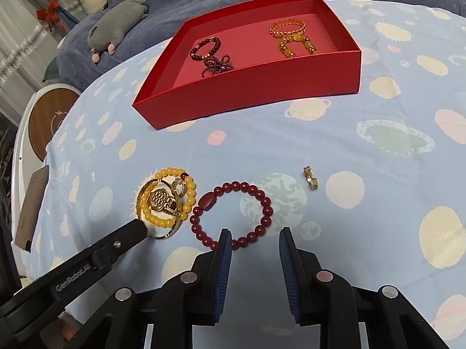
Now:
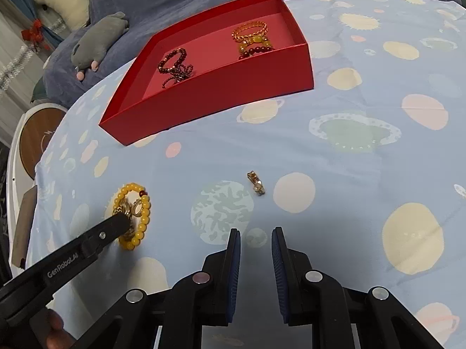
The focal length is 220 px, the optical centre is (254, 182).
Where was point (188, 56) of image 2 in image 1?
[222, 46]
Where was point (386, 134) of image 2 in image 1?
[423, 143]
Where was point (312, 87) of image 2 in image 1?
[356, 91]
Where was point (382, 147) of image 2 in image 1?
[420, 155]
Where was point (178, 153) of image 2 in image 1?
[222, 141]
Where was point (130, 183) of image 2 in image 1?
[166, 168]
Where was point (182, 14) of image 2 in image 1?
[206, 4]
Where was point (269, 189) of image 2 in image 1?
[322, 185]
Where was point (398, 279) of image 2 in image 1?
[430, 272]
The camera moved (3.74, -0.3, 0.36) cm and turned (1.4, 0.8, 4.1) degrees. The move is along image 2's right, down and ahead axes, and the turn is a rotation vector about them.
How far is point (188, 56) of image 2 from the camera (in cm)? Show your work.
In image 1: (222, 46)
Lens distortion: too large to triangulate
Depth by eye ≈ 30.2 cm
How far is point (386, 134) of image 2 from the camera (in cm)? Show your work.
In image 1: (423, 143)
Lens distortion: too large to triangulate
Depth by eye ≈ 14.3 cm
